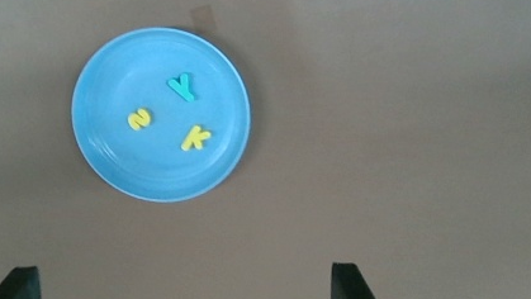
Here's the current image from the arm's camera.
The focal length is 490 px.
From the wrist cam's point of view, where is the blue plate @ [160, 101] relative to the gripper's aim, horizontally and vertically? 5.8 cm to the left, then 1.1 cm up
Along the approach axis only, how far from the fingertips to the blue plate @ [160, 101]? Roughly 40.0 cm
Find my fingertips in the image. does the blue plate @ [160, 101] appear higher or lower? Higher
